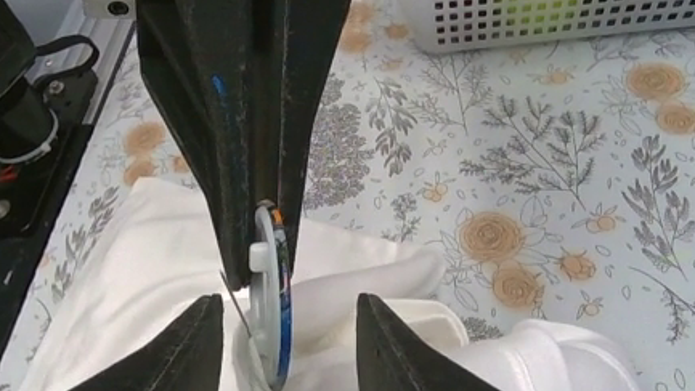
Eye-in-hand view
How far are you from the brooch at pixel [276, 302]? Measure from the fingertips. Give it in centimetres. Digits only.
2.1

